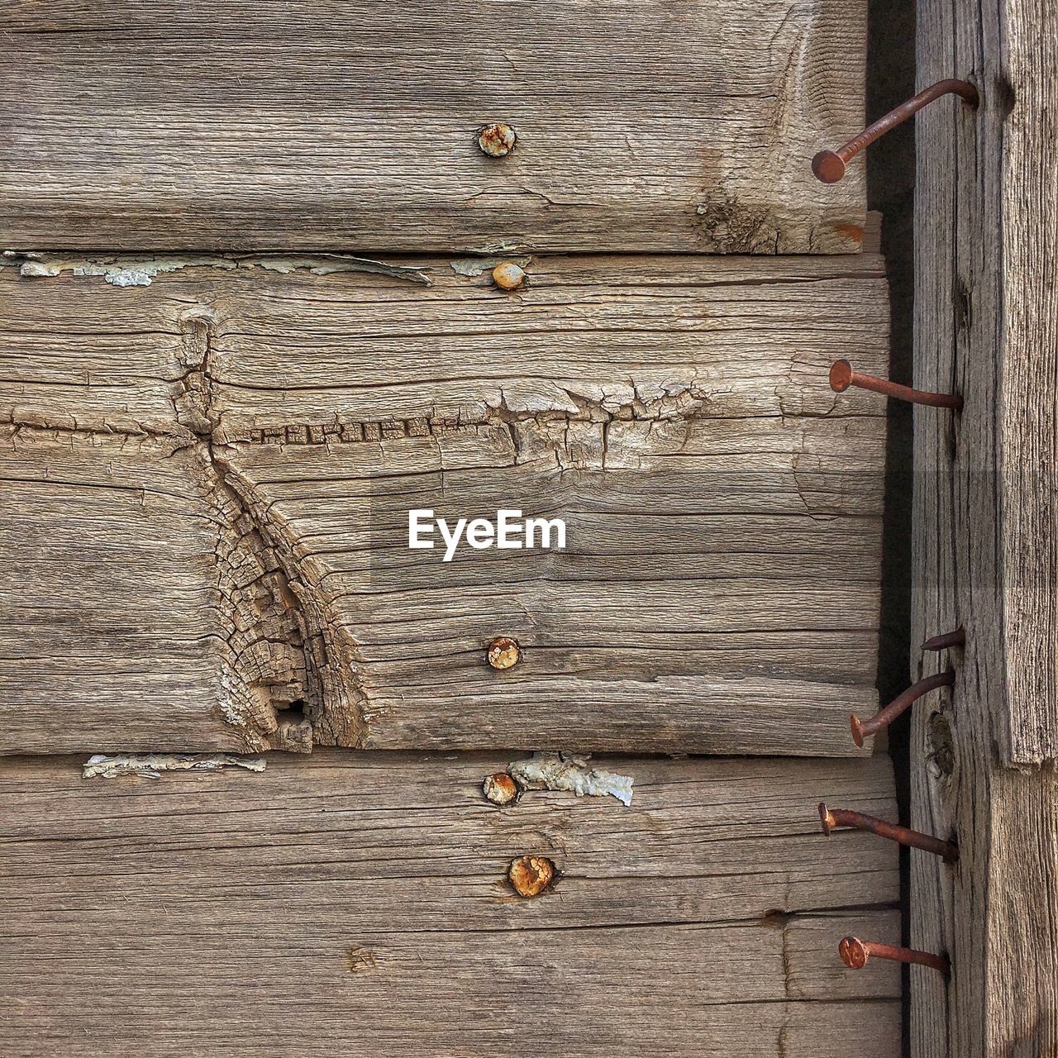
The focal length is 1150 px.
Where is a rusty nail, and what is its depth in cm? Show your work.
Position in the image: (886, 123)
Endpoints: (813, 172), (964, 80)
Span in pixels = sqrt((964 - 813)**2 + (172 - 80)**2) = 177 px
Physical span ~ 4.5 cm
Distance from the camera = focal length * physical span / span in pixels = 1150 * 4.5 / 177 = 29.2 cm
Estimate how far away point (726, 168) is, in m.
0.326
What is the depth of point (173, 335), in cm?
33.0
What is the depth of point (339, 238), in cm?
32.8
